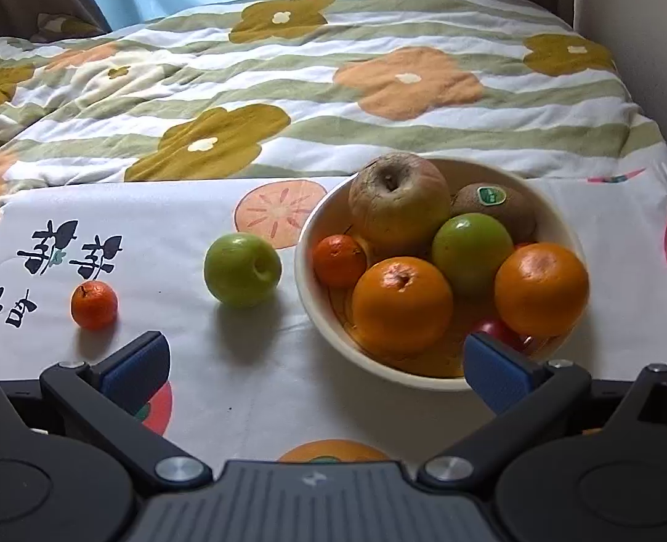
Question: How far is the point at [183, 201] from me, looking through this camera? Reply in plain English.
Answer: The point at [183, 201] is at a depth of 41.1 cm.

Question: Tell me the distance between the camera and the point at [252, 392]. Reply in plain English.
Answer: The estimated depth of the point at [252, 392] from the camera is 29.0 cm.

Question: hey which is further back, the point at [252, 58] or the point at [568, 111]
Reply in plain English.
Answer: Between the point at [252, 58] and the point at [568, 111], the object deeper in the scene is the point at [252, 58].

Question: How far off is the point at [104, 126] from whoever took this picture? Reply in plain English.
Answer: The point at [104, 126] appears at a camera distance of 87.2 cm.

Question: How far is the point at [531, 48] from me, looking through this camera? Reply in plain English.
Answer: In this image, the depth of the point at [531, 48] is roughly 88.7 cm.

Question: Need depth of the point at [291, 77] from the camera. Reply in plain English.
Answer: In camera coordinates, the point at [291, 77] has a depth of 87.5 cm.

